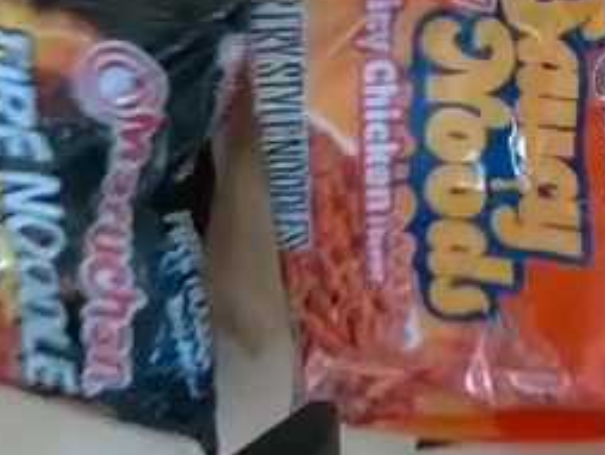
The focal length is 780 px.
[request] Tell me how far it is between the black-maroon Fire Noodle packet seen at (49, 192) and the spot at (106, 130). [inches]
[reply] 1.0 inches
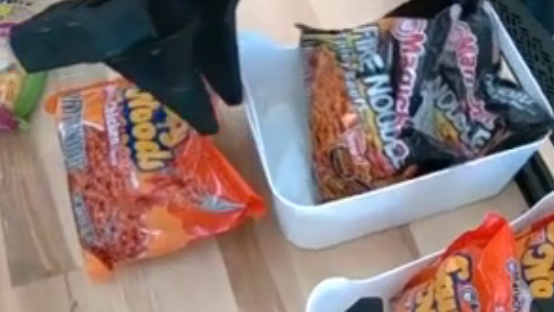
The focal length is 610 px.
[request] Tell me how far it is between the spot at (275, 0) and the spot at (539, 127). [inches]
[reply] 10.6 inches
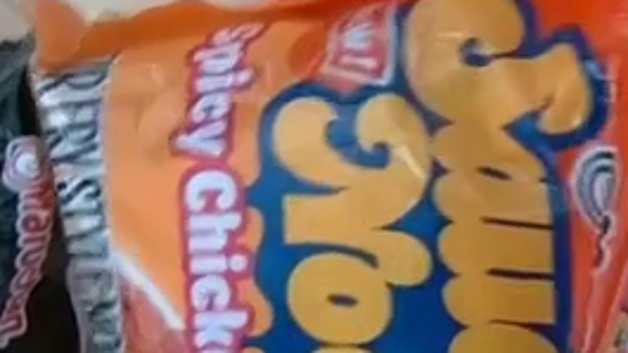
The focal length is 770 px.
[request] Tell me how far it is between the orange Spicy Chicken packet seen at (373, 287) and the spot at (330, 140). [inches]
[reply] 0.9 inches
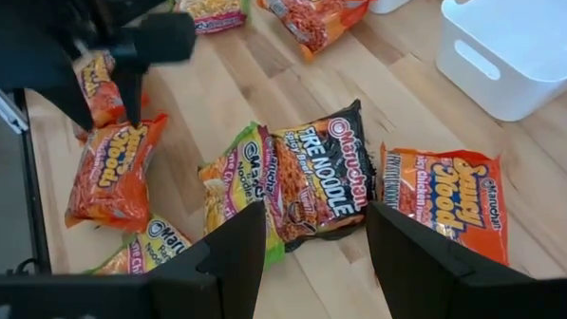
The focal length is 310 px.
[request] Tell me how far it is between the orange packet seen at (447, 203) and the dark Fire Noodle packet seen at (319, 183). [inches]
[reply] 4.6 inches
